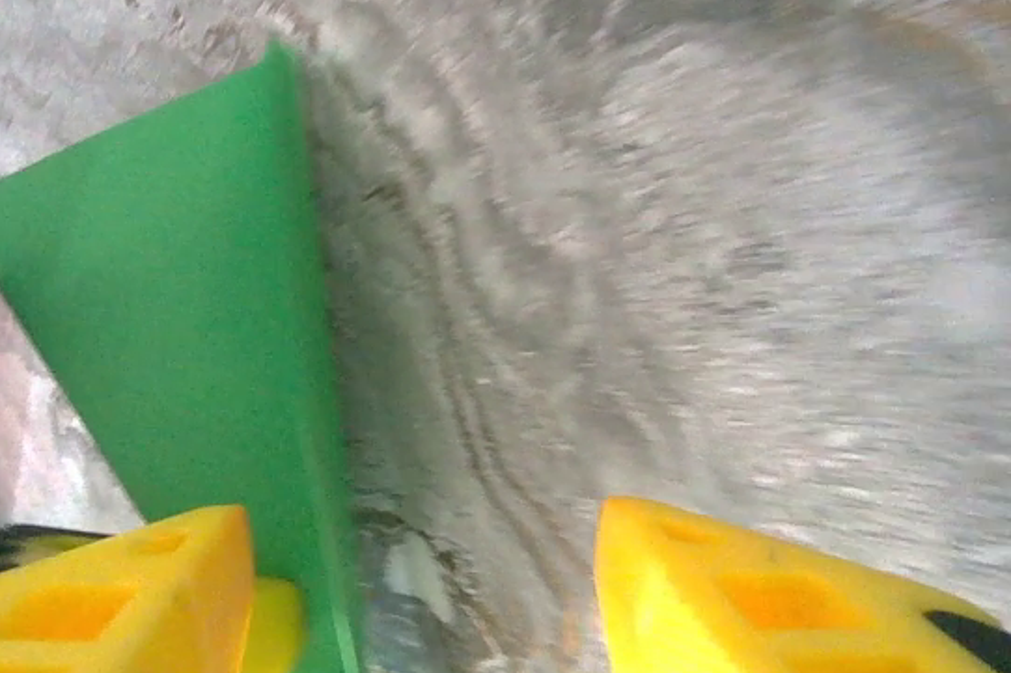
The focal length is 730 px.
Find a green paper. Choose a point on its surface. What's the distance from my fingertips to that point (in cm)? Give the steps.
Where the fingertips would meet: at (424, 537), depth: about 9.3 cm
Green paper: at (150, 252), depth: about 16.4 cm
Ahead = object depth - fingertip depth = 16.4 - 9.3 = 7.1 cm
Right of the fingertips: about -6.1 cm
Down from the fingertips: about -3.8 cm
Distance = sqrt(ahead^2 + right^2 + down^2) = sqrt(7.1^2 + (-6.1)^2 + (-3.8)^2) = 10.1 cm
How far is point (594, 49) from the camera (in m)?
0.137
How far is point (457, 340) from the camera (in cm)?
16.2
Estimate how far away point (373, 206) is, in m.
0.179
